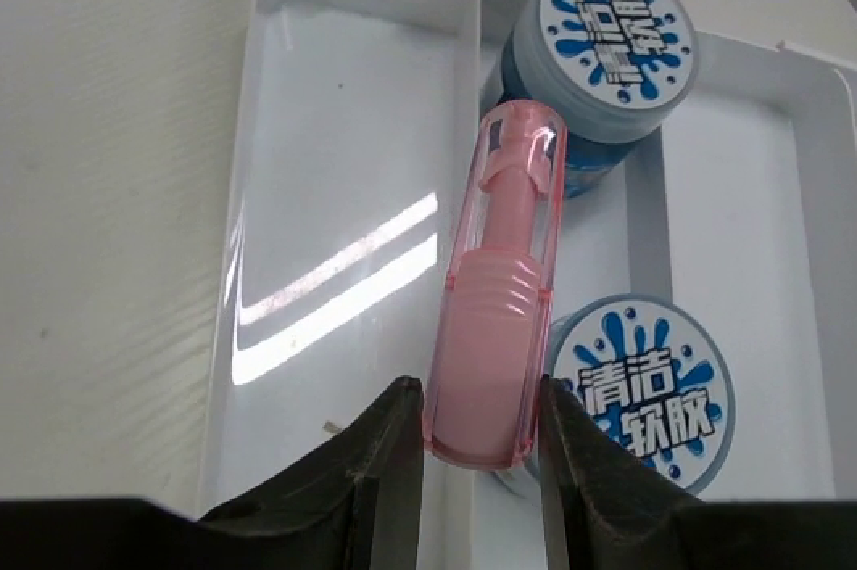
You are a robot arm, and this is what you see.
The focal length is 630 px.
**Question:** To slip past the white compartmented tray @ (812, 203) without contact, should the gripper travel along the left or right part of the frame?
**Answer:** left

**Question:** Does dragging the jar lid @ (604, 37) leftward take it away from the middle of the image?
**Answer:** no

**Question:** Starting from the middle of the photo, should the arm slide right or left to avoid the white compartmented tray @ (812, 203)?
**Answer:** left

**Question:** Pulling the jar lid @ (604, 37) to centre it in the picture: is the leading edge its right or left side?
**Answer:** left

